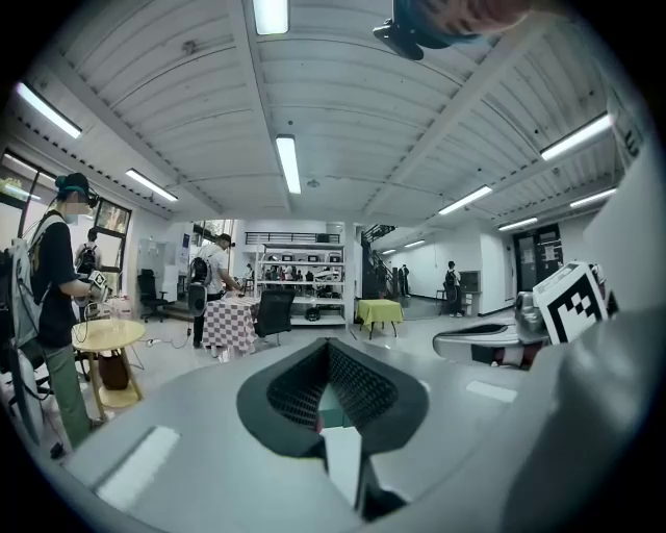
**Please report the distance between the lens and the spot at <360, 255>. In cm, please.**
570.8 cm.

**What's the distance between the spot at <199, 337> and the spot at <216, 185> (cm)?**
284.9 cm.

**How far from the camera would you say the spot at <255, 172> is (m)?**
2.383 m.

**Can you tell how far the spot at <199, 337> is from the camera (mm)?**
1906 mm.

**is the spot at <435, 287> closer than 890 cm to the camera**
Yes.

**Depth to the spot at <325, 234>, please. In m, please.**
3.534 m.

